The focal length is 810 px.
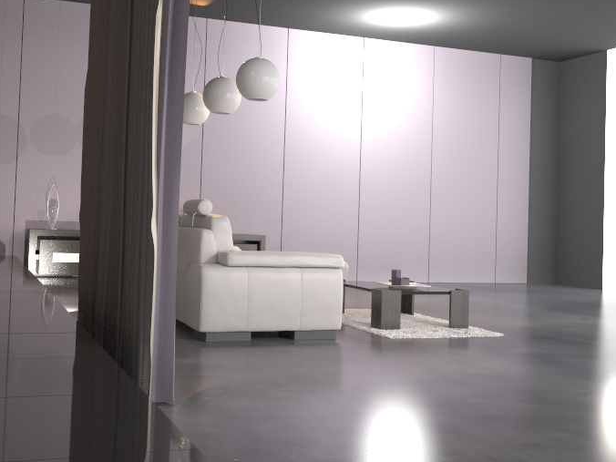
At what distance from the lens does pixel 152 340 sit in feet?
8.72

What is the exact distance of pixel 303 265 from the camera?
5.00m

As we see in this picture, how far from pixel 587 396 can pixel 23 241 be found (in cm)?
630

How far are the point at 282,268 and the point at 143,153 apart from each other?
226 cm

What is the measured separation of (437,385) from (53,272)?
5.31m

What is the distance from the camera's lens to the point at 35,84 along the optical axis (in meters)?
8.34

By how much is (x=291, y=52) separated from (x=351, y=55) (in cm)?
79

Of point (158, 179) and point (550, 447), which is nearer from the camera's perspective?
point (550, 447)

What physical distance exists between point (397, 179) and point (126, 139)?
23.1 ft

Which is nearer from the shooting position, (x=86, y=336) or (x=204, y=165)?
(x=86, y=336)

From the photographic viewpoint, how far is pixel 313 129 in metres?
9.60

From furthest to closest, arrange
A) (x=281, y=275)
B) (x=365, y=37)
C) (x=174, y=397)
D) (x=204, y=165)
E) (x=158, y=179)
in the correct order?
1. (x=365, y=37)
2. (x=204, y=165)
3. (x=281, y=275)
4. (x=174, y=397)
5. (x=158, y=179)

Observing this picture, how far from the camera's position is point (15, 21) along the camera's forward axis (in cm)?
824

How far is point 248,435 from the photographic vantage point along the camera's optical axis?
280 centimetres

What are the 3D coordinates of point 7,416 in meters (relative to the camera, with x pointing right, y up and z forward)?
(-0.65, -0.40, 1.73)

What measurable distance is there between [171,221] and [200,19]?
6.38 metres

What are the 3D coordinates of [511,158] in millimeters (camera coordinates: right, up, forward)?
(2676, 964, 10723)

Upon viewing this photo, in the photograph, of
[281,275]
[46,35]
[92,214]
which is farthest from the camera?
[46,35]

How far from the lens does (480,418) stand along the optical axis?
3198 millimetres

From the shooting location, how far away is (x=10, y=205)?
8.29 meters

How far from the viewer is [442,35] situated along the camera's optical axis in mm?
9606

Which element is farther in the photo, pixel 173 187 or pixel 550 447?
pixel 173 187

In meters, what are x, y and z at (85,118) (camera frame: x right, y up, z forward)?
(-1.23, 0.62, 4.38)
